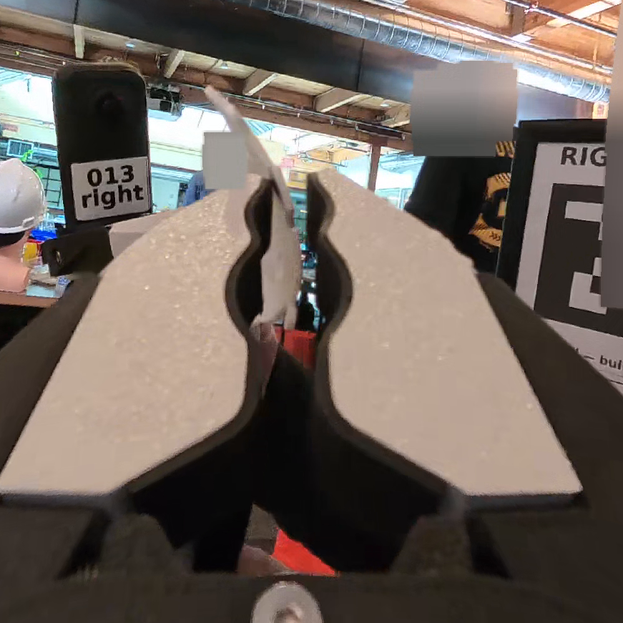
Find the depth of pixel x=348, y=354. Pixel x=348, y=354 is at a depth of 0.082 meters.
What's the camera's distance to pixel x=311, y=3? Relative to the camera, pixel x=311, y=3 sits at a depth of 3.802 meters.
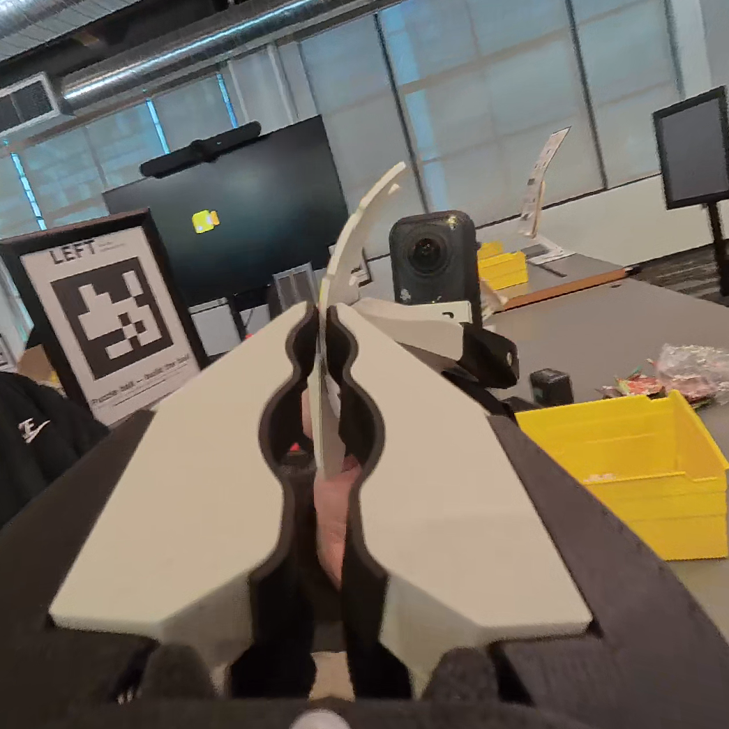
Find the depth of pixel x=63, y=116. Pixel x=63, y=116 is at a depth of 4.354 meters.
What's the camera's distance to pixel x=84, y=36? Relative to the camera, pixel x=84, y=36 sits at a depth of 4.315 meters.
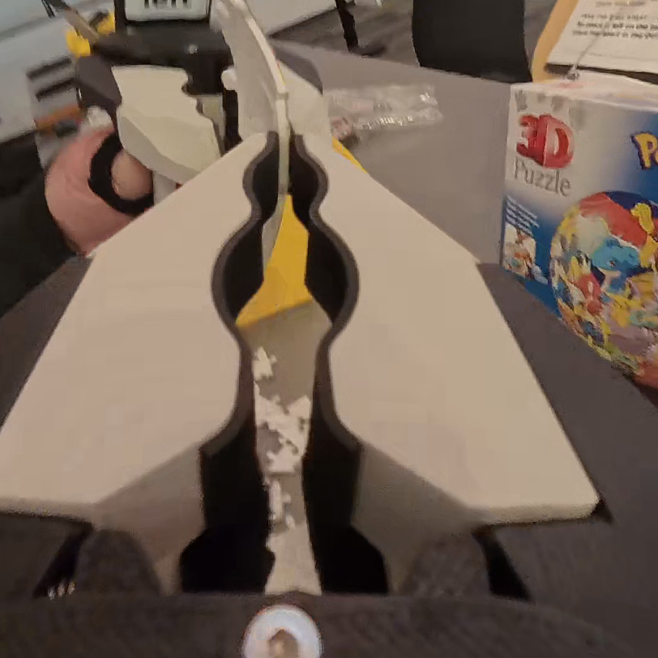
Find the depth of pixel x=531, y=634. Pixel x=531, y=634 is at a depth of 0.058 meters.
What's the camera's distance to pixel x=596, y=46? Relative to the camera, pixel x=596, y=46 sits at a depth of 0.481 meters.
